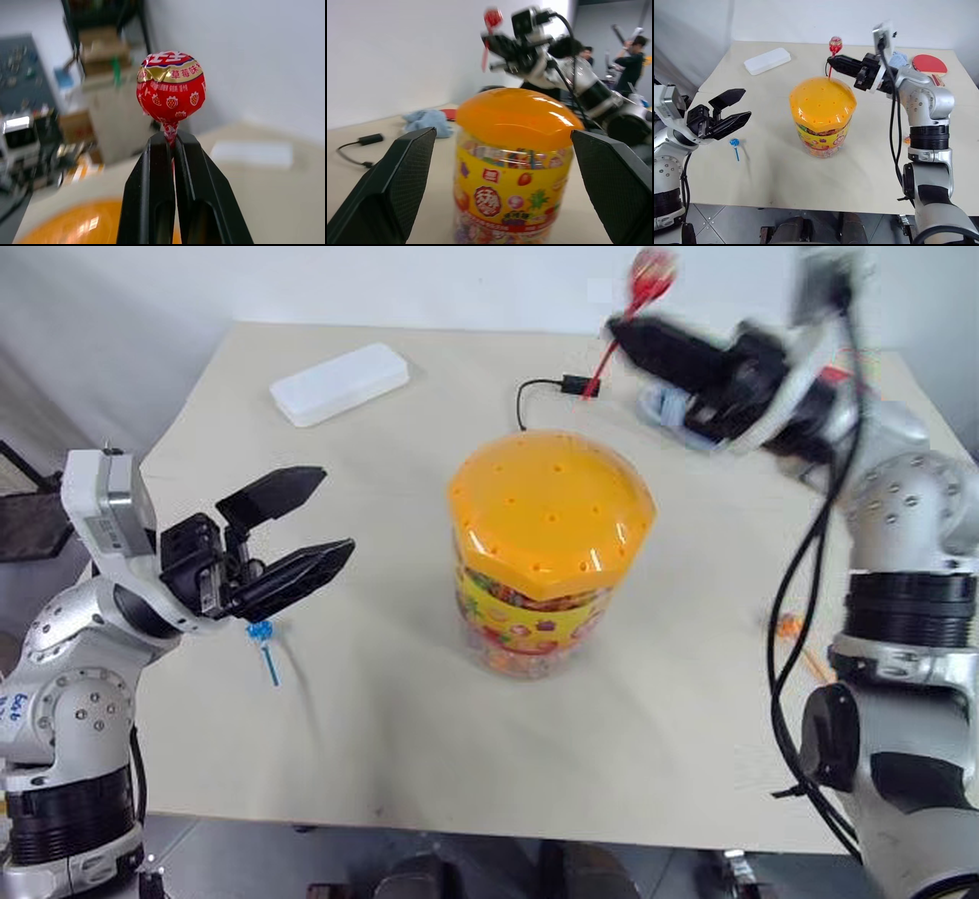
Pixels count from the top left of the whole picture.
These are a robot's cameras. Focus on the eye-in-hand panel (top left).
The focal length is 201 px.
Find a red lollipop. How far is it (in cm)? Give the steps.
Pixel: (171, 94)
Opposite edges: (147, 114), (193, 58)
Size in pixels = √((193 - 147)² + (114 - 58)²) = 72 px
True size ≈ 3.0 cm
Depth = focal length · true size / size in pixels = 201 · 3.0 / 72 = 8.4 cm
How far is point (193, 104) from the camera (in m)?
0.080
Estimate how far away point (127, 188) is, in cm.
6.5
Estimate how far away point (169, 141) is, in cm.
8.7
